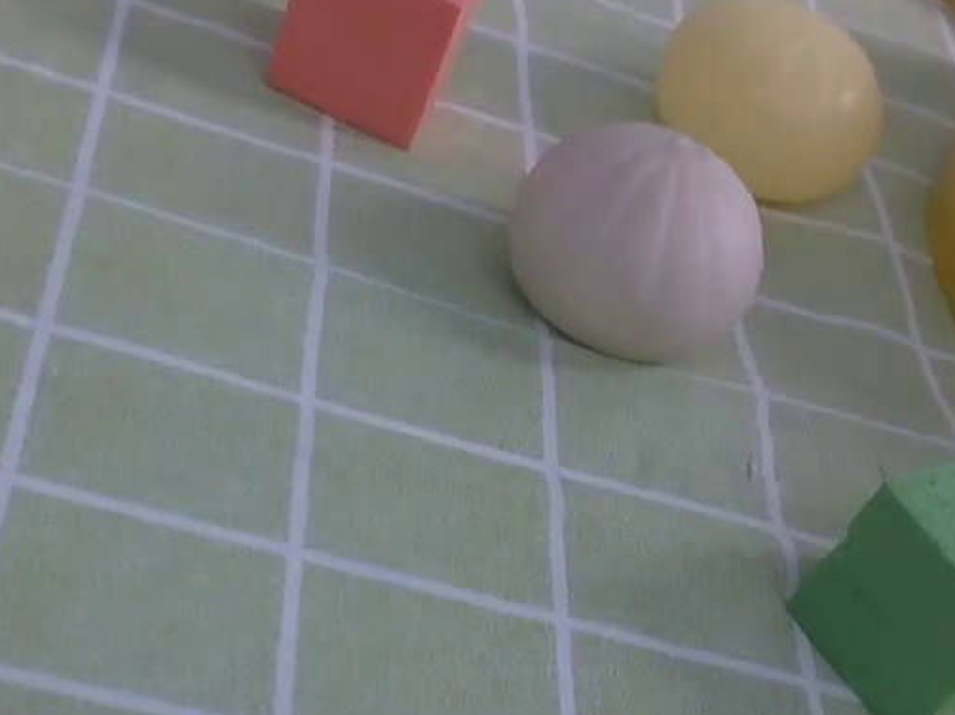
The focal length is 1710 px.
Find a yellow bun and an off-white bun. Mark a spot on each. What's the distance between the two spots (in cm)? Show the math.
Yellow bun: at (771, 95), depth ≈ 38.7 cm
Off-white bun: at (636, 241), depth ≈ 32.7 cm
Difference in the image plane ≈ 6.0 cm
Depth difference = 38.7 − 32.7 = 6.0 cm
Total distance = √(difference in the image plane² + depth difference²) = √(6.0² + 6.0²) = 8.5 cm
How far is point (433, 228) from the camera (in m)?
0.358
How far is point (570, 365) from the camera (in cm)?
34.1
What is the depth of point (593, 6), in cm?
45.3
